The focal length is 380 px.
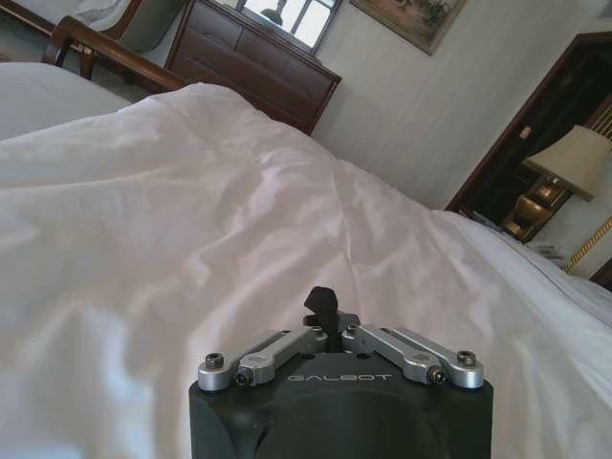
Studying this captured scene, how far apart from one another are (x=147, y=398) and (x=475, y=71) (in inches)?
143.84

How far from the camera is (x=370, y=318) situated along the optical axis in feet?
1.631

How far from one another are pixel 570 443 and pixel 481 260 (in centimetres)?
67.0

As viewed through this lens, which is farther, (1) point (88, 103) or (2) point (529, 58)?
(2) point (529, 58)

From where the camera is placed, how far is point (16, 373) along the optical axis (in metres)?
0.223

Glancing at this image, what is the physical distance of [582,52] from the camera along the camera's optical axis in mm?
2998

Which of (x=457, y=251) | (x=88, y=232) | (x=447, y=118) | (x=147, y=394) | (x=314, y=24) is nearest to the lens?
(x=147, y=394)

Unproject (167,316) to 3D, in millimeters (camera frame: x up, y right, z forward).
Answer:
(-73, -124, 334)

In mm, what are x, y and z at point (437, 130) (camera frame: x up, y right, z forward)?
(943, 1175, 3408)

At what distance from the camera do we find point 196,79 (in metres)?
2.715

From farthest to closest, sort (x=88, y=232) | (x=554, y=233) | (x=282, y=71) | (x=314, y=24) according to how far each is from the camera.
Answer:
(x=314, y=24), (x=282, y=71), (x=554, y=233), (x=88, y=232)

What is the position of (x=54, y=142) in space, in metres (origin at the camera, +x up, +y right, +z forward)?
(0.106, -0.293, 0.434)

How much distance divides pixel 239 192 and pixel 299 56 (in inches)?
92.71

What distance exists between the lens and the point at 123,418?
0.240m

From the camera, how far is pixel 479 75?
3.216 m

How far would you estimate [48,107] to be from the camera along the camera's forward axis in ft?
3.074

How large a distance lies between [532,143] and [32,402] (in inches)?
147.91

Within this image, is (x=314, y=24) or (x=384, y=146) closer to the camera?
(x=314, y=24)

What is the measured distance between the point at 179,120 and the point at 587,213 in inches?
96.46

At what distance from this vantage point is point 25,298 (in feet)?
0.859

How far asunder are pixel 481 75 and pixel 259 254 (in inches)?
134.89

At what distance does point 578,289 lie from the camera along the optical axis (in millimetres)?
1179

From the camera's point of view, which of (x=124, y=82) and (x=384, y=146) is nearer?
(x=124, y=82)
